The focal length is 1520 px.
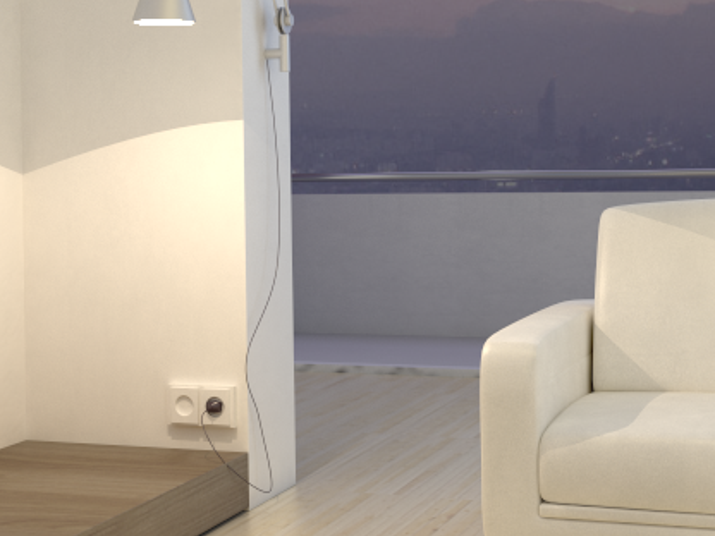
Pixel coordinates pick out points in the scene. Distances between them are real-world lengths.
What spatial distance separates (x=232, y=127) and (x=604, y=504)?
4.98 feet

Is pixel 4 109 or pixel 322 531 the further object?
pixel 4 109

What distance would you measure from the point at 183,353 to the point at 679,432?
60.9 inches

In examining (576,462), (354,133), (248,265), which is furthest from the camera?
(354,133)

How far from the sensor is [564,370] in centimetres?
371

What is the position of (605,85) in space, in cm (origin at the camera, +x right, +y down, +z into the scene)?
(194, -143, 1184)

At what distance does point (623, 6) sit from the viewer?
1185 centimetres

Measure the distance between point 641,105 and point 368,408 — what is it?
6621mm

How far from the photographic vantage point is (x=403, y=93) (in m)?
11.2

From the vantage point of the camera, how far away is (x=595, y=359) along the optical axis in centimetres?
394

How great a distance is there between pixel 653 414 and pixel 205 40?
5.37ft

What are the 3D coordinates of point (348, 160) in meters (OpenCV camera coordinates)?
(-0.07, -0.79, 11.11)

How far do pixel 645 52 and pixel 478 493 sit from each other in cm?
806

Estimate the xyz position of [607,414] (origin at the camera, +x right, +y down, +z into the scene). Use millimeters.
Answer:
(573, 334, 3542)

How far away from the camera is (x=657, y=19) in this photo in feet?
39.2

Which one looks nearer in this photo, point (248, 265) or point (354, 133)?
point (248, 265)

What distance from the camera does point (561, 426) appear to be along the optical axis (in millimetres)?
3470

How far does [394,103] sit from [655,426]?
798cm

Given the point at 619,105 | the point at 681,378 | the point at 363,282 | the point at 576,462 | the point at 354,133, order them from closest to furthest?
the point at 576,462 → the point at 681,378 → the point at 363,282 → the point at 354,133 → the point at 619,105

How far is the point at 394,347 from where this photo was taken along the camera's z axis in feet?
24.6

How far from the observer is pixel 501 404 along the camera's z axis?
3.45 metres

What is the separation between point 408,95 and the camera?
11249 mm

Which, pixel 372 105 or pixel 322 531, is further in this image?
pixel 372 105
